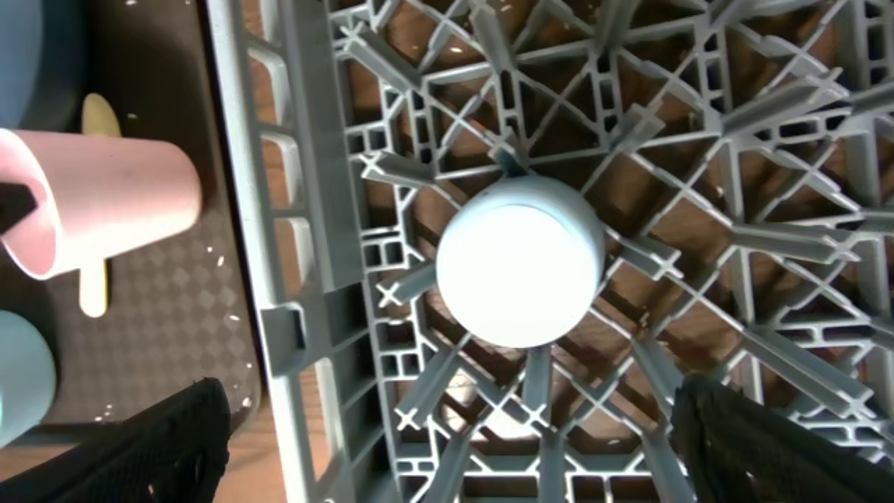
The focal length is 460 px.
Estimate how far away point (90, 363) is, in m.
0.349
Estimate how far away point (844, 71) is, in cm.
21.1
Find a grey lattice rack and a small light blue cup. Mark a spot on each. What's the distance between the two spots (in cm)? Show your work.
Grey lattice rack: at (699, 140), depth ≈ 22.9 cm
Small light blue cup: at (520, 266), depth ≈ 15.6 cm
Difference in the image plane ≈ 12.1 cm
Depth difference = 22.9 − 15.6 = 7.3 cm
Straight-line distance = √(difference in the image plane² + depth difference²) = √(12.1² + 7.3²) = 14.1 cm
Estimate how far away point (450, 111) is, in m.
0.246
